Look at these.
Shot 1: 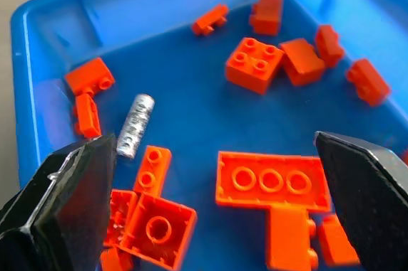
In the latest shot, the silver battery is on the left.
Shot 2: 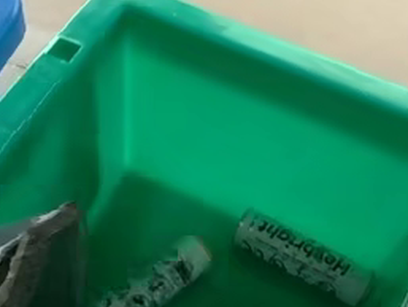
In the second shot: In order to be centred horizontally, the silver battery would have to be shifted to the left.
